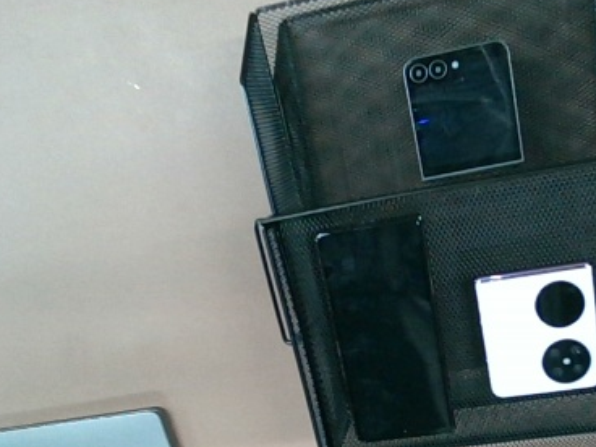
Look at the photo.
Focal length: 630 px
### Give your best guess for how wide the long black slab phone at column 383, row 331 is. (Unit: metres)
Around 0.072 metres across.

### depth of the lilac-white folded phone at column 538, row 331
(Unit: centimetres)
The lilac-white folded phone at column 538, row 331 sits about 41.1 centimetres away.

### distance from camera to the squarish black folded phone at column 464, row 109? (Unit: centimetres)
It's about 42.6 centimetres away.

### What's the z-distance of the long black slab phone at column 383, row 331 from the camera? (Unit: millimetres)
It's 438 millimetres away.

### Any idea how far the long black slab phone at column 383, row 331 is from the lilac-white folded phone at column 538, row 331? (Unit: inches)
Estimated: 4.1 inches.

